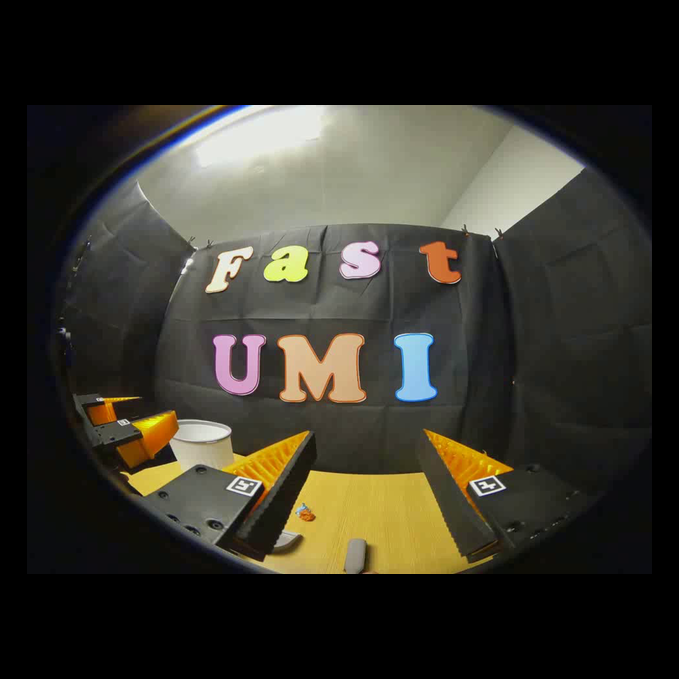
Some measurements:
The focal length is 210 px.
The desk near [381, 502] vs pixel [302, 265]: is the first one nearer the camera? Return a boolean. True
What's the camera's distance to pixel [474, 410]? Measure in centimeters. 66.7
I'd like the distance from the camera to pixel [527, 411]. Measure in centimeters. 55.0
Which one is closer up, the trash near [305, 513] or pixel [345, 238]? trash near [305, 513]
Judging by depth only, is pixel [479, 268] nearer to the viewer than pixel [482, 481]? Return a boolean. False
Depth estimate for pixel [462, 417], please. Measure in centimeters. 66.7
